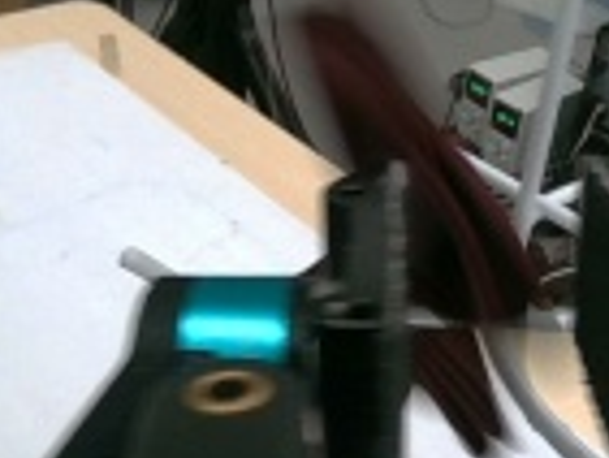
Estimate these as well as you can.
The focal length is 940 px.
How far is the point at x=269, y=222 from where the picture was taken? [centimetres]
51.4
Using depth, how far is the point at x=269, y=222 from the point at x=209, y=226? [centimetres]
3.2
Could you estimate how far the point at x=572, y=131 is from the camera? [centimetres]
168.0
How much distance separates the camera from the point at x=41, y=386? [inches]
16.2
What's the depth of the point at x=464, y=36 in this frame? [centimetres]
233.7
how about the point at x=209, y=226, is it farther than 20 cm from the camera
yes
